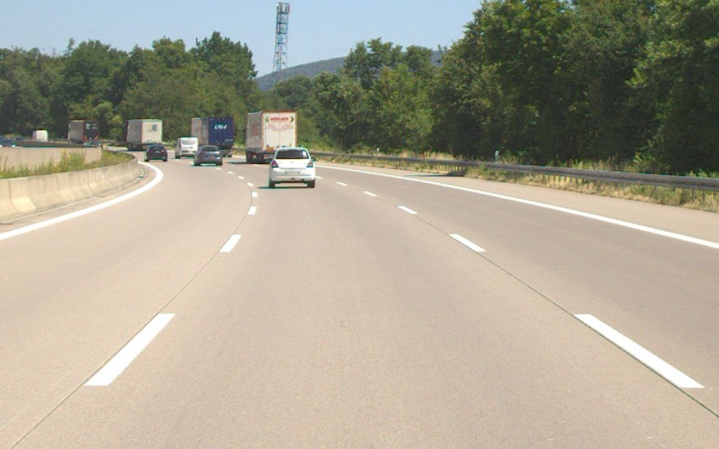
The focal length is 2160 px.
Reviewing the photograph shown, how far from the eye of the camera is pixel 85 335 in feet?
57.1

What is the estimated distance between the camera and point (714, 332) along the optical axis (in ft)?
58.3

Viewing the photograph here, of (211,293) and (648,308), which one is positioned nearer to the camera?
(648,308)

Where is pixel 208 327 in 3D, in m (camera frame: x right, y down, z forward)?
(-1.27, 0.86, 18.13)

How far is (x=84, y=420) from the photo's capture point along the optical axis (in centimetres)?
1203

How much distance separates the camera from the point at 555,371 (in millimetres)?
14836

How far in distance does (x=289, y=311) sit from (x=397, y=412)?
753 centimetres

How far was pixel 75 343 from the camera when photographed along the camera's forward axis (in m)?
16.8

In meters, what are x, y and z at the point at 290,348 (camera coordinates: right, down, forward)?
(-0.52, 0.92, 16.22)

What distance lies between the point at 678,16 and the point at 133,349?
5902cm

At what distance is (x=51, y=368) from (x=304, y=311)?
17.5ft

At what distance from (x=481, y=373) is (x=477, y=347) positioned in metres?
1.81

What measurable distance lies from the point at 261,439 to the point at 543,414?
185 cm

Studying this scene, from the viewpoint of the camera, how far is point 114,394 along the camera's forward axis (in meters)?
13.3

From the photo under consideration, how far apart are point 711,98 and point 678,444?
6603cm

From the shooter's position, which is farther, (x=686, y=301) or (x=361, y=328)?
(x=686, y=301)

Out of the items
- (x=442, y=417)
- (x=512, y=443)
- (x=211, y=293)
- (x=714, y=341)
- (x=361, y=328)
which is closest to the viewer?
(x=512, y=443)

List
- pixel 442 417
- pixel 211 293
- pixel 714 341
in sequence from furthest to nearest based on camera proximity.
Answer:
pixel 211 293 → pixel 714 341 → pixel 442 417

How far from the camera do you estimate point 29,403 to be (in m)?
12.8

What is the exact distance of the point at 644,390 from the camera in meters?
13.5

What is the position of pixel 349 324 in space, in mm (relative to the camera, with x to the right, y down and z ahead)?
(-86, 845, 18463)

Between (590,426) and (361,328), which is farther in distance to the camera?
(361,328)

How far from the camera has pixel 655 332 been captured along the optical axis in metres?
17.7
